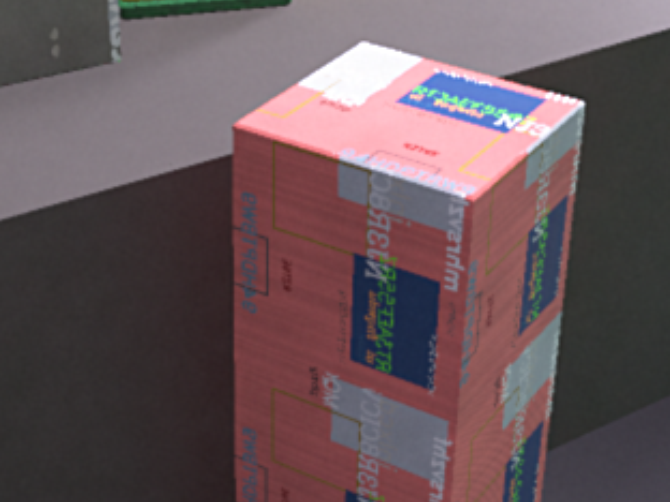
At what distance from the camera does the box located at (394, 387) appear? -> 0.406 m
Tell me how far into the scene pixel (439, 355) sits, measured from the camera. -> 0.393 m
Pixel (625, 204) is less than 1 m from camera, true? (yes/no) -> Yes
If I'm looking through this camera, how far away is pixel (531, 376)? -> 0.440 m
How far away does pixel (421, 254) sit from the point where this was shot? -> 0.381 m
